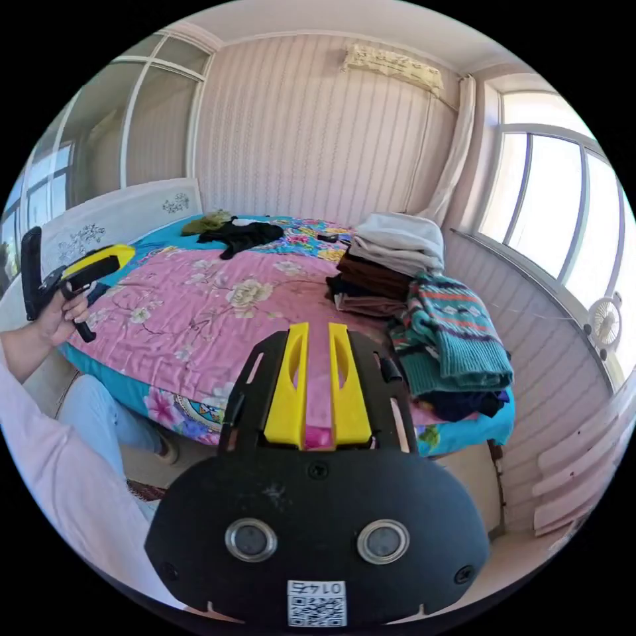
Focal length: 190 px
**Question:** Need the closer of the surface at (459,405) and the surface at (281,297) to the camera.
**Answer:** the surface at (459,405)

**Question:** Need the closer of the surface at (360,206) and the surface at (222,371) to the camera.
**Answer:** the surface at (222,371)

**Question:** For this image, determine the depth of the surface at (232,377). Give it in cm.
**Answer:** 36.6 cm

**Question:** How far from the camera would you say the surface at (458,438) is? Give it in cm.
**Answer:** 32.8 cm

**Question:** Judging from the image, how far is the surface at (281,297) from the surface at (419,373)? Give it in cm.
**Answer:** 46.4 cm

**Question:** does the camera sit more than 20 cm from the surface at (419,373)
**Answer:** yes

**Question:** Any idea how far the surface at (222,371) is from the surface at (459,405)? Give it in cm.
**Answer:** 51.5 cm

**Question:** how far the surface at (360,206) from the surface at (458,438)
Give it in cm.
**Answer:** 184.1 cm

